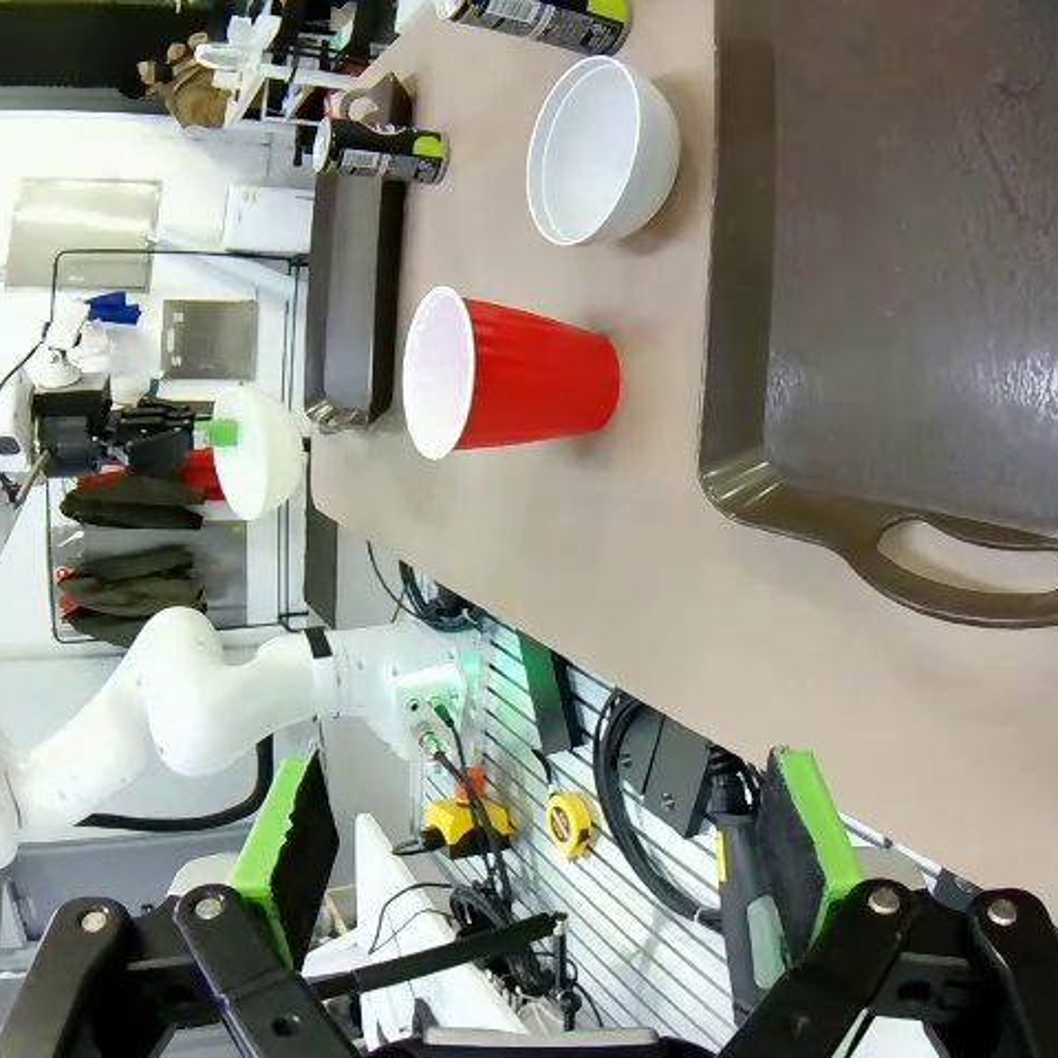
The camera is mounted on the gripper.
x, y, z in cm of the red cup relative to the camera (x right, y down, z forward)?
(-1.6, -9.0, 41.3)
